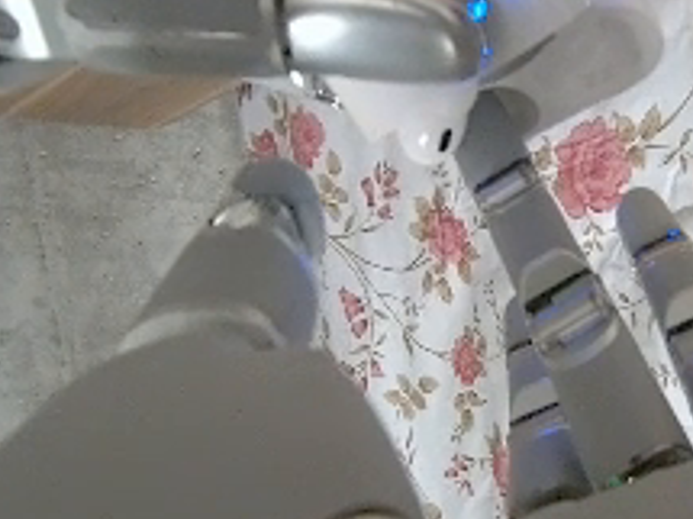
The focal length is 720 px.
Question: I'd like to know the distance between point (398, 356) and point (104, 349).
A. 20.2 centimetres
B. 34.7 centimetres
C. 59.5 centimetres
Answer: B

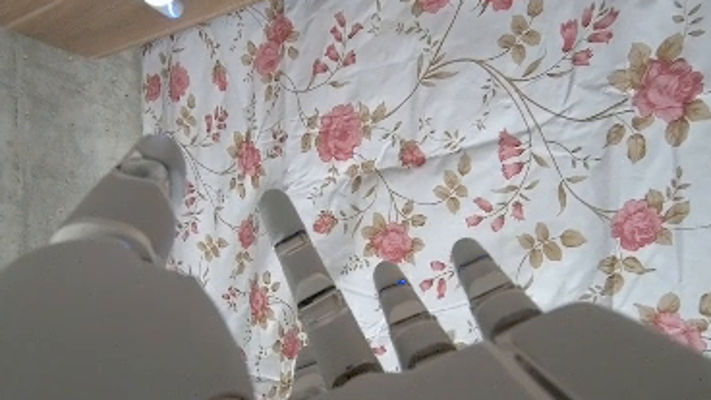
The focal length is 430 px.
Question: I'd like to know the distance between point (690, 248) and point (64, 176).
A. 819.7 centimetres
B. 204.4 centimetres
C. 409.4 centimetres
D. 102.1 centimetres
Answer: D

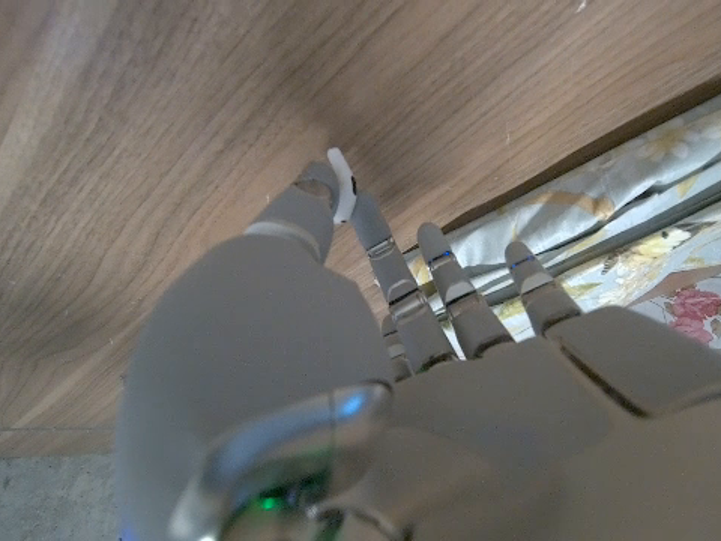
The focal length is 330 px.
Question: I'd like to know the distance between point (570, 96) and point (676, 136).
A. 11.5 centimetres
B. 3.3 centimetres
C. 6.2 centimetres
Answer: C

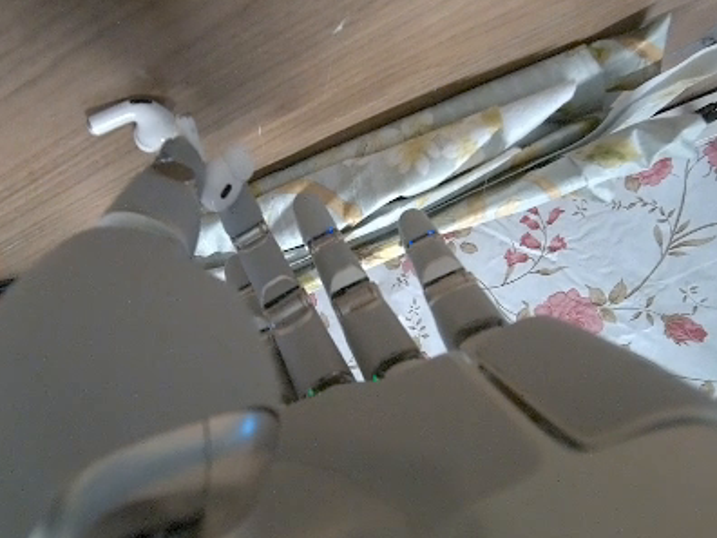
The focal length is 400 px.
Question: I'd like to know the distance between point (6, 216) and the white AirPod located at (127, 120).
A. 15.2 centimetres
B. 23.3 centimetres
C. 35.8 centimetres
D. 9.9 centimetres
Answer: D

